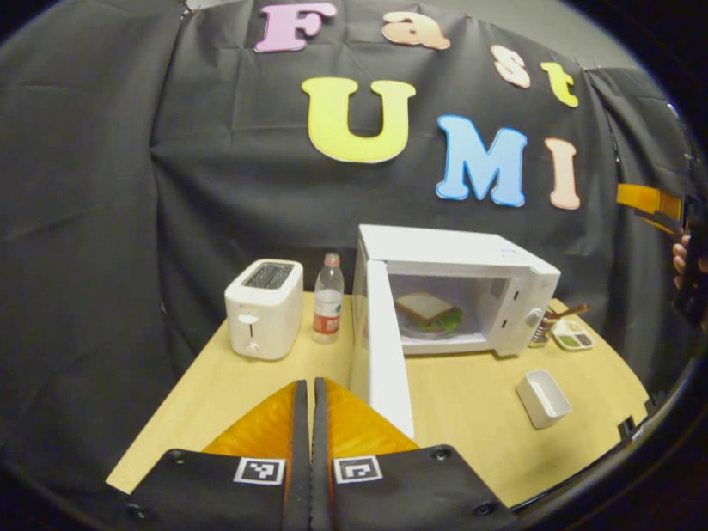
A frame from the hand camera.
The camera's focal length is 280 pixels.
[request] Tell me how far into the scene point (167, 310) sits, measured from the camera.
[reply] 0.905 m
[request] What depth would a depth sensor at the camera report for point (253, 302)?
[reply] 0.486 m
[request] please estimate depth for point (388, 213)
[reply] 0.853 m
[request] Along the viewing direction, how far away is point (479, 422)?
[reply] 0.415 m
[request] Distance from point (350, 280) to point (388, 213)?
[reply] 0.271 m
[request] Is point (155, 298) at less than 0.6 m from the camera?
[reply] no
[request] please estimate depth for point (350, 280)
[reply] 0.879 m
[request] Range to point (128, 370)?
[reply] 0.597 m
